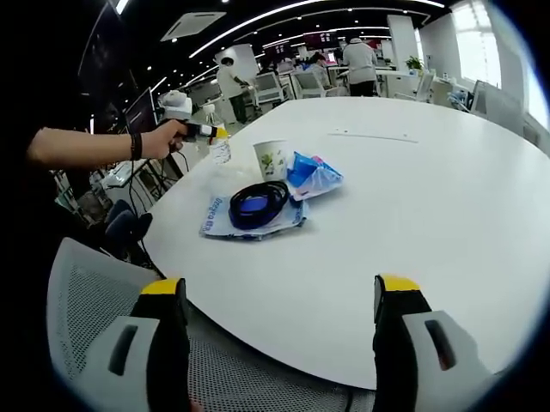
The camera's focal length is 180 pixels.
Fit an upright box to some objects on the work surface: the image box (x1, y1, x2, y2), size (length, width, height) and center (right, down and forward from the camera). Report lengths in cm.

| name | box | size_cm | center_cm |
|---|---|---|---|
| blue white plastic packet | [199, 197, 309, 240] | [20.6, 9.3, 2.0] | [-4.4, 2.0, 32.7] |

